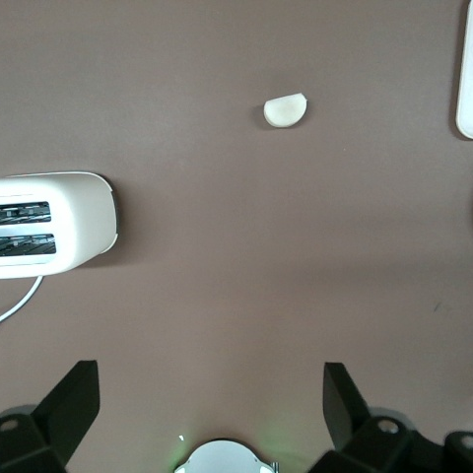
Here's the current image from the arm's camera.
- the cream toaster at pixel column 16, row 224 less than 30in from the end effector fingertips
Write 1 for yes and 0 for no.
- 1
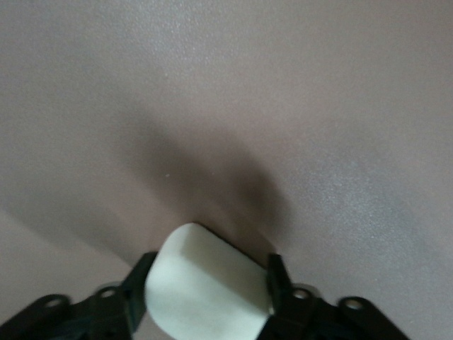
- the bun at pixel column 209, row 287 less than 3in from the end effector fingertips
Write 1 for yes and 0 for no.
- 1
